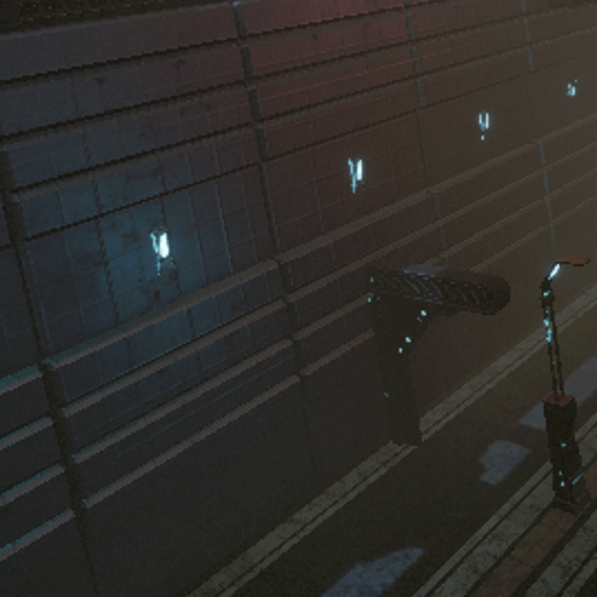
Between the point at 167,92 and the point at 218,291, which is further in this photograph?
the point at 218,291

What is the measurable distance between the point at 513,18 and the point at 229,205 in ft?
42.7

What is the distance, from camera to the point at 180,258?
14.9 metres

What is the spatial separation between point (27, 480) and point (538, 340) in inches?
668

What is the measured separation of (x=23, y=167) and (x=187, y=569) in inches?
368

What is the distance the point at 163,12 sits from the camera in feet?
44.0

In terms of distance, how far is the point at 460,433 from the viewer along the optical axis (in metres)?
20.5

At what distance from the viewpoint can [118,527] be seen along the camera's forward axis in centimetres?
1479

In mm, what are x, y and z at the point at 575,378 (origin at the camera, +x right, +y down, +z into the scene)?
(7683, 1958, 22260)

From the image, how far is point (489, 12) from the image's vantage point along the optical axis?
21259mm

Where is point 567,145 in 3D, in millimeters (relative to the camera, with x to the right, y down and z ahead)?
(9182, -5479, 25407)

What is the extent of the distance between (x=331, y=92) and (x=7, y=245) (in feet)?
28.9

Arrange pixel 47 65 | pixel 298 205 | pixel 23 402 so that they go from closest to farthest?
pixel 47 65, pixel 23 402, pixel 298 205

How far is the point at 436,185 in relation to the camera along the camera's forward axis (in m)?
21.1

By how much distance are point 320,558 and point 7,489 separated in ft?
23.1

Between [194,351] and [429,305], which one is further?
[429,305]

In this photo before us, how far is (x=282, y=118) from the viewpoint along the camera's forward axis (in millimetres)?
16150

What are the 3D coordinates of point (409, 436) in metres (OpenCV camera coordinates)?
(2.75, 3.34, 20.24)

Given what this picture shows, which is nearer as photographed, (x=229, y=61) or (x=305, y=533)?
(x=229, y=61)

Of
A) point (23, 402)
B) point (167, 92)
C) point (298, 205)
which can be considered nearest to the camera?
point (23, 402)

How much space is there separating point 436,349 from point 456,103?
7.17 meters

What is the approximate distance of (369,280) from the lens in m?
18.8

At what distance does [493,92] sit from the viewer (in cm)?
2231
